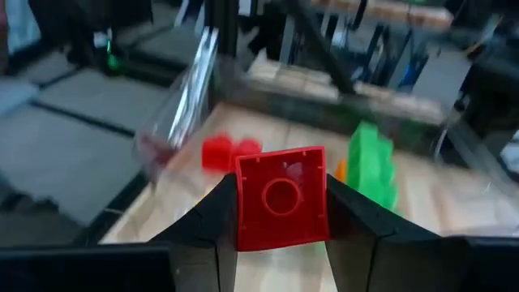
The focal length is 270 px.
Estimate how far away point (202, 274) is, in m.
0.05
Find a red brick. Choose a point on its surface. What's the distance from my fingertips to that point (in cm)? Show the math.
Where the fingertips would meet: at (283, 188), depth ~ 10.9 cm
Red brick: at (280, 195), depth ~ 9.4 cm
Ahead = object depth - fingertip depth = 9.4 - 10.9 = -1.5 cm
Right of the fingertips ~ -0.2 cm
Down from the fingertips ~ 0.0 cm
Total distance = sqrt(ahead**2 + right**2 + down**2) = sqrt((-1.5)**2 + (-0.2)**2 + 0.0**2) = 1.5 cm
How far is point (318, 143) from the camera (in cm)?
35.3
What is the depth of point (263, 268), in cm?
21.9
